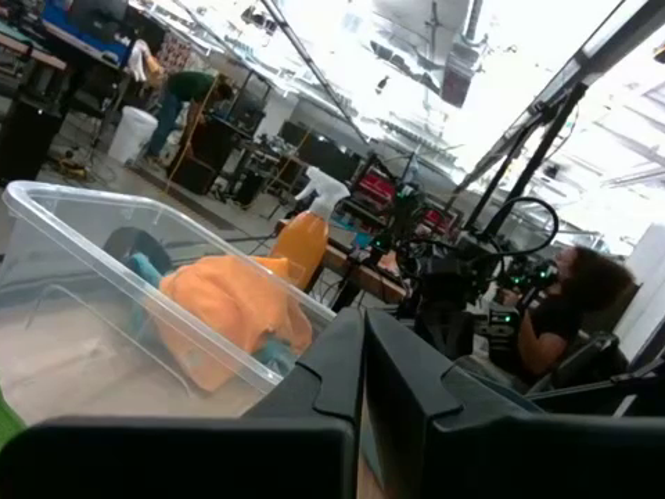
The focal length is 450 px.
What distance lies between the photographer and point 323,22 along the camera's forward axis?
5.640m

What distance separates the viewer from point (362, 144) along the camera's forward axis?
228.16 inches

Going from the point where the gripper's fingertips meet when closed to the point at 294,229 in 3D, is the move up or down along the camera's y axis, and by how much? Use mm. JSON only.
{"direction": "up", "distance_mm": 50}

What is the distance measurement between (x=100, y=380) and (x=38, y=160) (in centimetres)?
330.9

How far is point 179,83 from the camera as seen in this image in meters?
5.126

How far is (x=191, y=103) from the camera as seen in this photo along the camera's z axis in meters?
5.190

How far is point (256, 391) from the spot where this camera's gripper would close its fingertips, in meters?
0.168

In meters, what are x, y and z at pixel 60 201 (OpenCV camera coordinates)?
(-0.199, -0.035, 0.323)

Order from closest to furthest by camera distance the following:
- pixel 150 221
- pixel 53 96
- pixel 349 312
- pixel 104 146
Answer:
pixel 349 312
pixel 150 221
pixel 53 96
pixel 104 146

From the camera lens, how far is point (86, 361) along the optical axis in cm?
31.5

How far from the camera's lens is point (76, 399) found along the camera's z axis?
1.054 ft

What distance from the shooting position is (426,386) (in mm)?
68

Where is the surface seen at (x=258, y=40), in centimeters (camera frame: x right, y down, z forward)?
(-94.4, -264.8, 568.7)

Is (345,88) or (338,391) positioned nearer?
(338,391)

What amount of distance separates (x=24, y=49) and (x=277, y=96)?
317.1 centimetres

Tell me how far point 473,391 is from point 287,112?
6.084 meters

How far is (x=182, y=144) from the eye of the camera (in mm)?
5277

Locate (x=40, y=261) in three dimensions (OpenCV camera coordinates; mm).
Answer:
(-205, 8, 310)

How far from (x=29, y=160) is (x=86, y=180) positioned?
36.21 inches

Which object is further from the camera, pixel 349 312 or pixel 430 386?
pixel 349 312

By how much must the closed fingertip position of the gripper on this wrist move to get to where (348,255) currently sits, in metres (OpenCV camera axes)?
(0.057, 0.007, 1.781)

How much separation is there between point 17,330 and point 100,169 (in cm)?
466.2

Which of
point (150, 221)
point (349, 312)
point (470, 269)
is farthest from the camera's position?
point (470, 269)

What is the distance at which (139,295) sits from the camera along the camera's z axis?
279 mm

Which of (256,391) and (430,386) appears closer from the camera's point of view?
(430,386)

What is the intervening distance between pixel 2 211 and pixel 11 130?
24.41 inches

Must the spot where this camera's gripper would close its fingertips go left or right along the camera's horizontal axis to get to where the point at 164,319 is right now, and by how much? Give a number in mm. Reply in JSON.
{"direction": "left", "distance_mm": 113}
